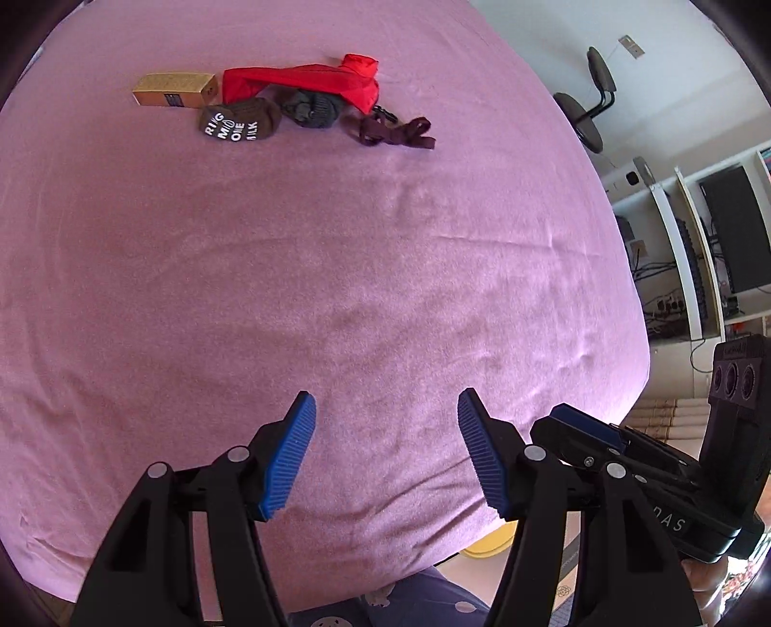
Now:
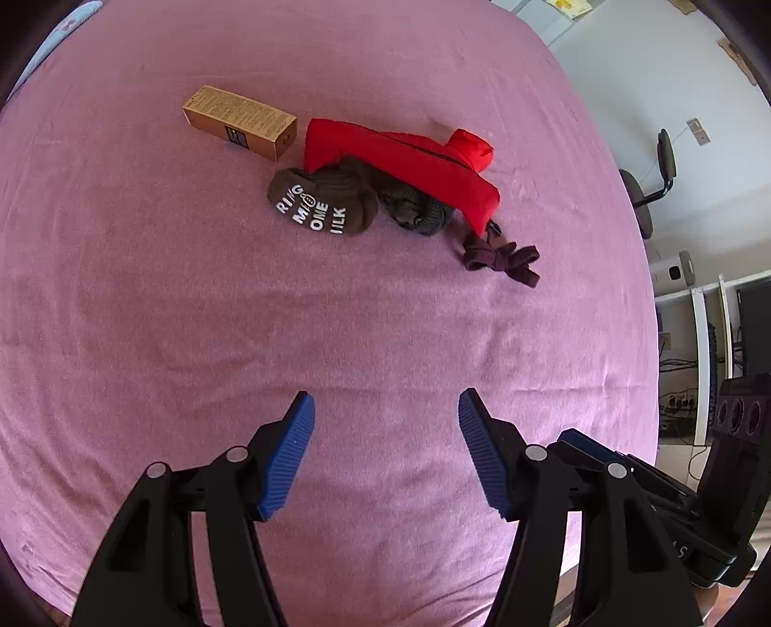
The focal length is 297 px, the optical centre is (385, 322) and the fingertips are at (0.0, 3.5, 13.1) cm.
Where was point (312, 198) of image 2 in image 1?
[231, 121]
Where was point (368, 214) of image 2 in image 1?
[275, 121]
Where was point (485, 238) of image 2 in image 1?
[377, 120]
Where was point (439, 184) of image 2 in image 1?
[320, 83]
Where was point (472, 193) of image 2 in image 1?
[350, 83]
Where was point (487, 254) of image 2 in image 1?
[380, 129]
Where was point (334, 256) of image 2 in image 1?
[251, 154]
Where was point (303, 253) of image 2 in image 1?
[227, 157]
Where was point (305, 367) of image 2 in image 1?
[231, 228]
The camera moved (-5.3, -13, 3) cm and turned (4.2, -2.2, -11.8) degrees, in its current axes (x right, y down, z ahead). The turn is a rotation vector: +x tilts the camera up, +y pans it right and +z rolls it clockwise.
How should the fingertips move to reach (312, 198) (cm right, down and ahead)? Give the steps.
Same point in image 1: (231, 121)
Lens distortion: too large to triangulate
Estimated depth ≈ 23.2 cm
Right of the camera ≈ -6.3 cm
Down from the camera ≈ -10.5 cm
From the fingertips = (right, down, depth) − fingertips = (-6.3, -10.5, 23.2) − (0.0, 3.5, 13.1) = (-6.3, -14.0, 10.1) cm
Between the fingers? no
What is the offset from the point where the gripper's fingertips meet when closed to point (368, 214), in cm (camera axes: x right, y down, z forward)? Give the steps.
Same point in image 1: (275, 121)
Lens distortion: too large to triangulate
Estimated depth ≈ 24.8 cm
Right of the camera ≈ -1.5 cm
Down from the camera ≈ -9.4 cm
From the fingertips = (right, down, depth) − fingertips = (-1.5, -9.4, 24.8) − (0.0, 3.5, 13.1) = (-1.5, -12.9, 11.7) cm
Between the fingers? no
